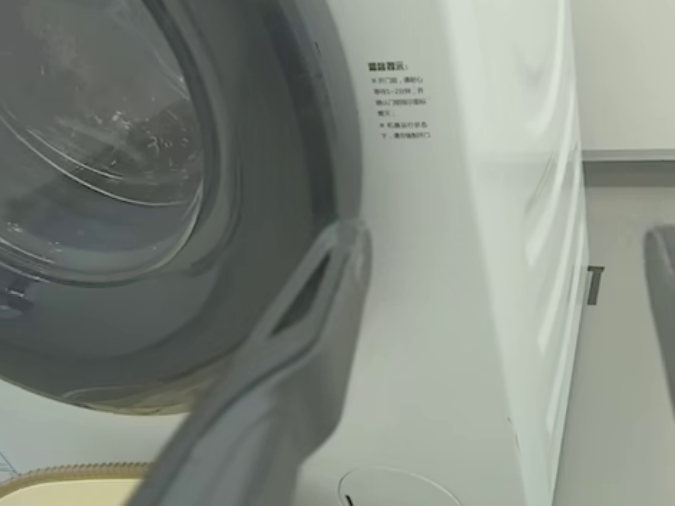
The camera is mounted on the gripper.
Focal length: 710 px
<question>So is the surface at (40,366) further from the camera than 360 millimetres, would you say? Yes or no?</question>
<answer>Yes</answer>
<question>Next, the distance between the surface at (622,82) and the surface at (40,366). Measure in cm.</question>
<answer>74.6 centimetres</answer>
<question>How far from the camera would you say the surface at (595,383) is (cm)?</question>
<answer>73.4 centimetres</answer>
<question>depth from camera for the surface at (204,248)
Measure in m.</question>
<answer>0.454 metres</answer>
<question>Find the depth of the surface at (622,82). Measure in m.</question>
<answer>0.894 metres</answer>
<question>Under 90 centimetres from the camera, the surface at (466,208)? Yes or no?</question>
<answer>Yes</answer>
